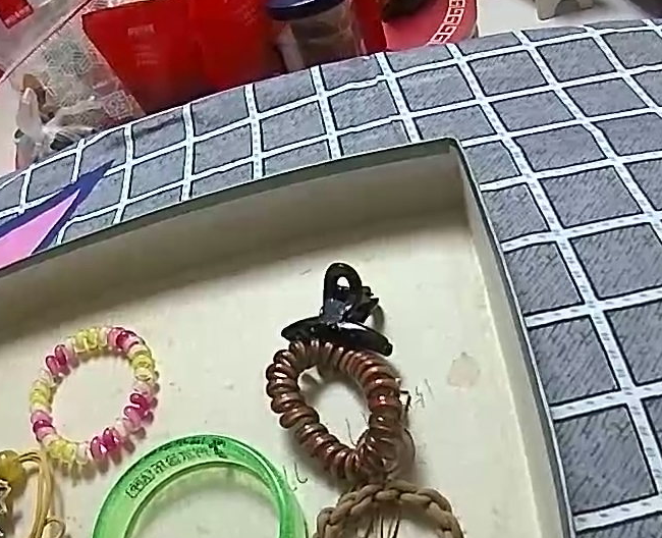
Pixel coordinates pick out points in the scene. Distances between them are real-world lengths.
If I drew a straight line from pixel (x=391, y=132) to pixel (x=419, y=73), how long would it be?
Approx. 5.6 cm
From where this photo was taken, how far away is pixel (x=63, y=401)?
Approx. 25.7 cm
From this vantage point, how far off is pixel (x=128, y=44)?
Approx. 68.7 cm
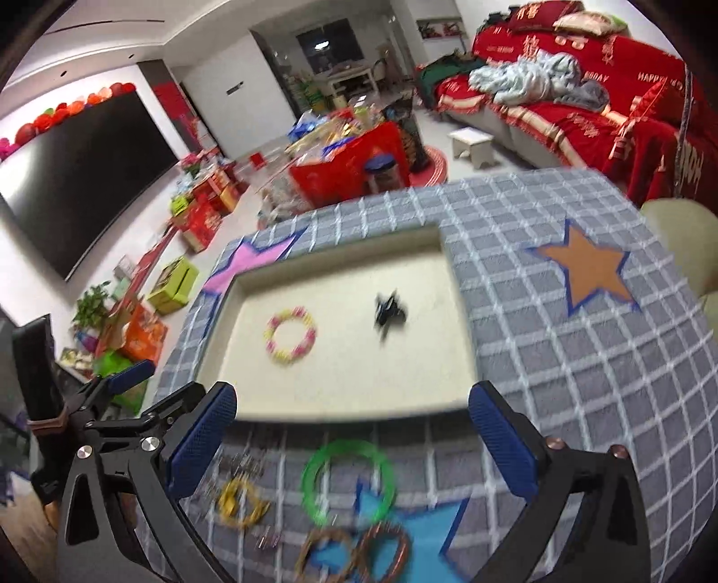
If I drew a straight line from pixel (x=348, y=165) to pixel (x=583, y=231), how long would it be?
Approx. 60.6 cm
From where this photo was taken, how far away is pixel (x=156, y=312)?
Approx. 161.6 cm
From this vantage point, how far off is pixel (x=237, y=219)?
Approx. 218.8 cm
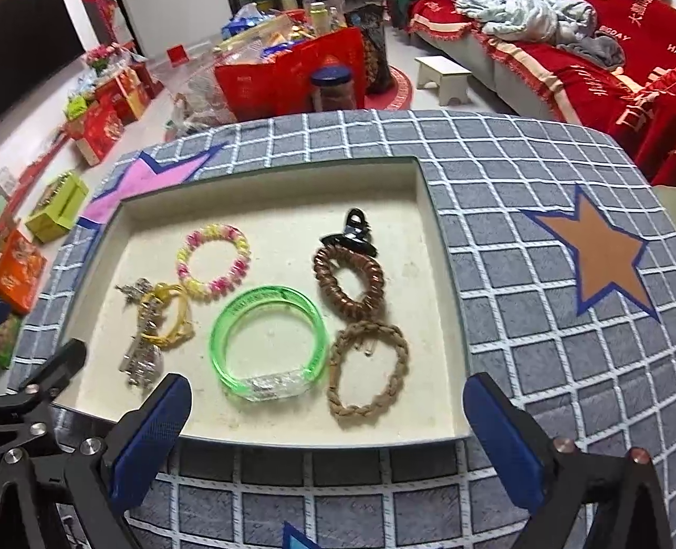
If I drew a straight line from pixel (x=122, y=96) to pixel (x=251, y=280), how long would it be?
Approx. 252.1 cm
From where this photo was taken, how far away is pixel (x=144, y=219)?
Approx. 28.7 cm
From this vantage point, how far off is pixel (x=251, y=280)?
Approx. 23.4 cm
